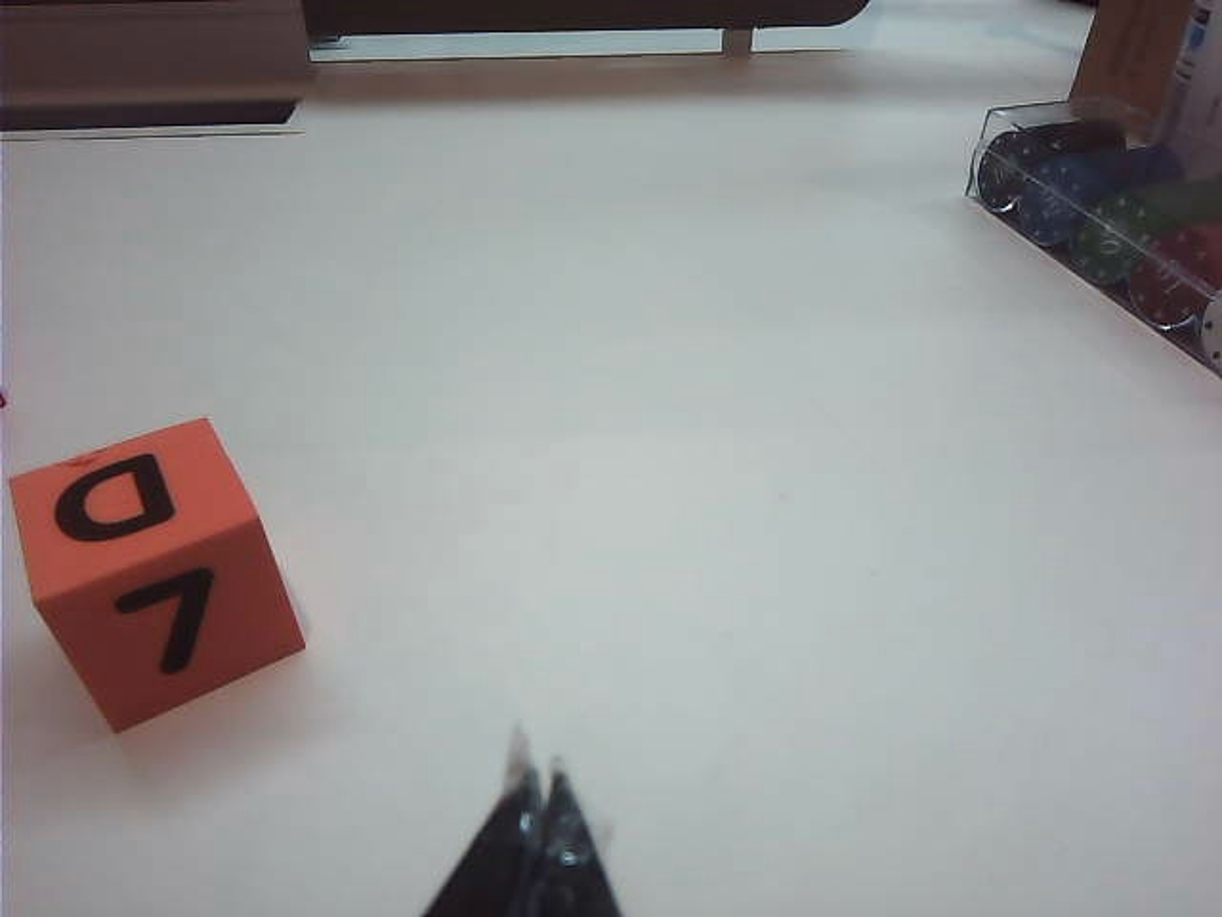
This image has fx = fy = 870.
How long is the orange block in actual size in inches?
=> About 2.8 in
